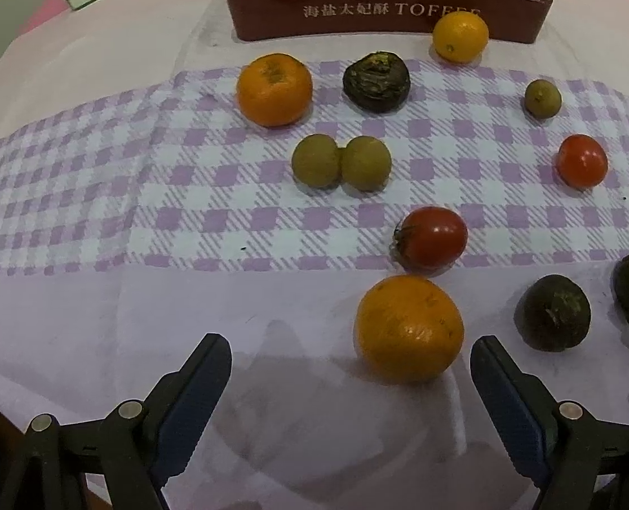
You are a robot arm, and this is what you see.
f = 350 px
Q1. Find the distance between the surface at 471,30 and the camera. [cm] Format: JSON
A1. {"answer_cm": 16.2}

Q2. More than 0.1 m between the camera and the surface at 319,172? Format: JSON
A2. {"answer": true}

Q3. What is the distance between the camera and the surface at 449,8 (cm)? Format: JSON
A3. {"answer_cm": 17.4}

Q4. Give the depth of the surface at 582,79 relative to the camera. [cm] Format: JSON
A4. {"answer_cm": 17.7}

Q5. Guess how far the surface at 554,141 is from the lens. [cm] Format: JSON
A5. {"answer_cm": 16.5}

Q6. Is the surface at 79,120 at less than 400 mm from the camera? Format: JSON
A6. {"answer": true}

